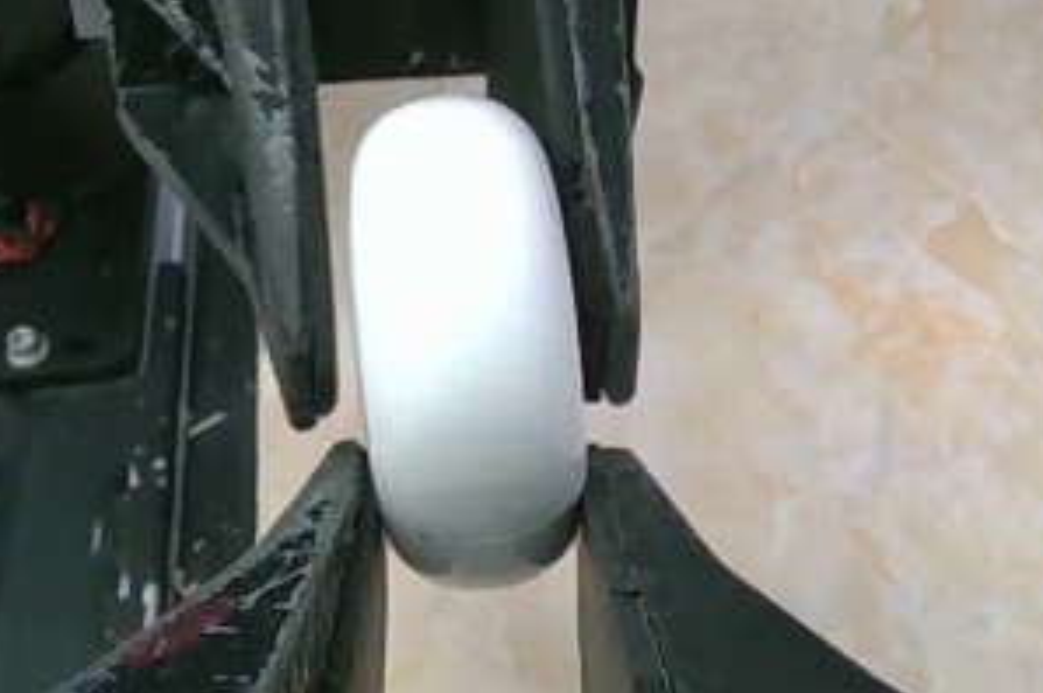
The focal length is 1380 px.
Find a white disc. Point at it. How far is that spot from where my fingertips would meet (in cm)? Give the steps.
Where the fingertips would meet: pixel (500, 474), depth ≈ 14.9 cm
White disc: pixel (460, 292), depth ≈ 11.8 cm
Ahead = object depth - fingertip depth = 11.8 - 14.9 = -3.1 cm
Right of the fingertips ≈ -0.3 cm
Down from the fingertips ≈ -2.0 cm
Straight-line distance = √(ahead² + right² + down²) = √((-3.1)² + (-0.3)² + (-2.0)²) = 3.7 cm
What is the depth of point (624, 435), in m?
0.43
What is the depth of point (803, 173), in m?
0.49
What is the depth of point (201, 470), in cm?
43.2
